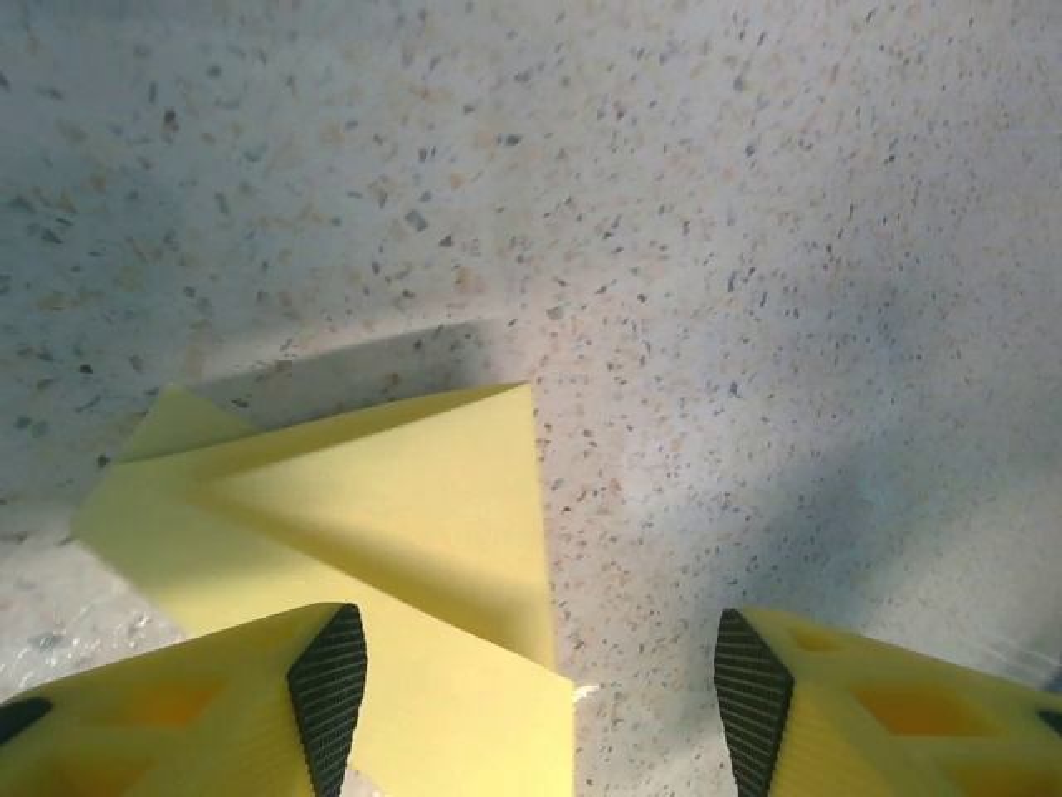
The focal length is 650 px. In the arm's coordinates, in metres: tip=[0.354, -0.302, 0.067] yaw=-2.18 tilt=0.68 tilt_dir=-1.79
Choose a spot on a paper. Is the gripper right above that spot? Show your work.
Paper: at (400, 510)
Spot straight below the gripper: (401, 523)
Offset right in the picture ≈ 0.000 m
Offset up in the picture ≈ 0.003 m
Picture right, in the arm's axes = (cos(yaw), sin(yaw)) = (cos(-2.18), sin(-2.18)) = (-0.572, -0.820)
Picture up, in the arm's axes = (-sin(yaw), cos(yaw)) = (0.820, -0.572)
Move = offset right × picture right + offset up × picture up = 0.000 × (-0.572, -0.820) + 0.003 × (0.820, -0.572) = (0.002, -0.002) m
Target = tip + move = (0.354, -0.302) + (0.002, -0.002) = (0.356, -0.304) m
Distance to move = √(0.002² + (-0.002)²) = 0.003 m
Lined up (within 0.02 m)? 0.003 < 0.02, so yes
